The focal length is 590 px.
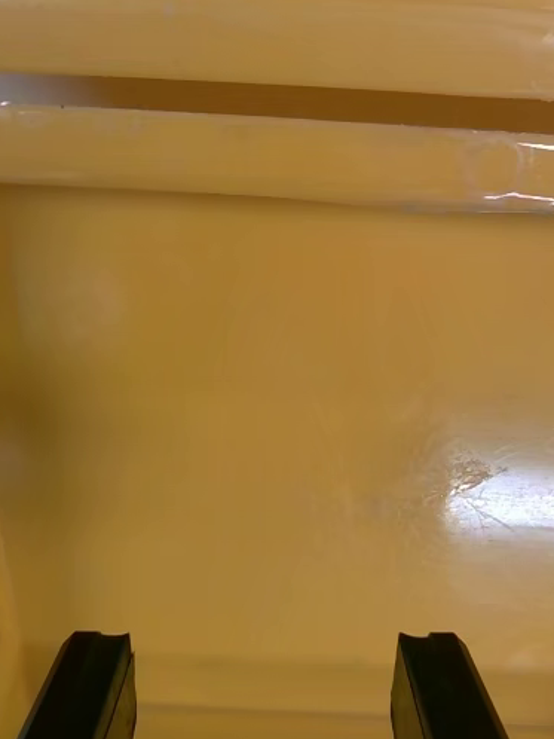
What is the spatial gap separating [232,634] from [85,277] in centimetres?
17.7

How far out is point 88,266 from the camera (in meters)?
0.192

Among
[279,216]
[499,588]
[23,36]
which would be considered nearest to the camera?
[23,36]

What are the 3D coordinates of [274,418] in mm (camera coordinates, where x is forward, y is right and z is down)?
(219, -1, 18)

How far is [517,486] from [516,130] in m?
0.158

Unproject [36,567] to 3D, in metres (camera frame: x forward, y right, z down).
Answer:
(0.253, -0.105, 0.086)

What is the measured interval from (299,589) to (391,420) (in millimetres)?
93

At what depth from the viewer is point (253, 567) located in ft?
0.829

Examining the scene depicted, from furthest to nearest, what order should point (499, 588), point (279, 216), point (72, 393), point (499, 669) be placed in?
point (499, 669) → point (499, 588) → point (72, 393) → point (279, 216)

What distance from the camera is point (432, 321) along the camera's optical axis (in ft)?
0.660

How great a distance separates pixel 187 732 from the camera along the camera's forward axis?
11.34 inches

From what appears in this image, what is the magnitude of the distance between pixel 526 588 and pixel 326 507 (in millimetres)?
101

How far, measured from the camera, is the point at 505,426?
220 mm

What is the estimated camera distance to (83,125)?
0.112 metres

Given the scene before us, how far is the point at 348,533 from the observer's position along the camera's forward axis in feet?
0.800

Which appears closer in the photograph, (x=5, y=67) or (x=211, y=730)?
(x=5, y=67)

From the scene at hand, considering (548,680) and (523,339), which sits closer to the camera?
(523,339)

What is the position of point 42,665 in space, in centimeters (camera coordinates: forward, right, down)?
(28.2, -11.4, 14.4)

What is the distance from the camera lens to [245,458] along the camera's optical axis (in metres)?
0.227

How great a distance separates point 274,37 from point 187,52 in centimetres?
1.6

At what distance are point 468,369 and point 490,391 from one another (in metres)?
0.013

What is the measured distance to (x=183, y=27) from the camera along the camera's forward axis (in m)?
0.105
